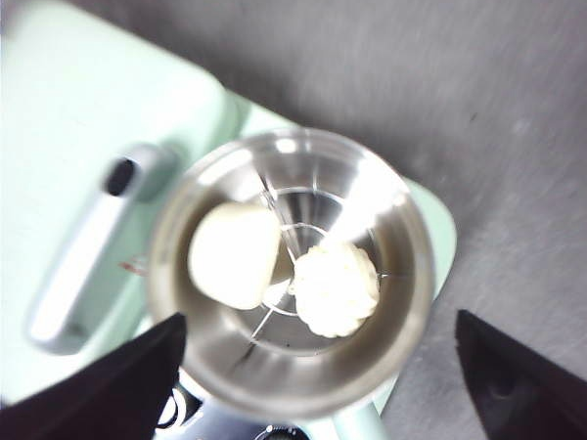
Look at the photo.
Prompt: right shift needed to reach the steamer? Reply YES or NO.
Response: NO

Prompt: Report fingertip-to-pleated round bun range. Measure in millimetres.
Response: 127 mm

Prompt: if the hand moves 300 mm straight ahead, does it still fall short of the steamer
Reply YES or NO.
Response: NO

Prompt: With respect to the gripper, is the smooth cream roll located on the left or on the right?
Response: Left

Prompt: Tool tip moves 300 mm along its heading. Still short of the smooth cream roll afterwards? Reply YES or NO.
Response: NO

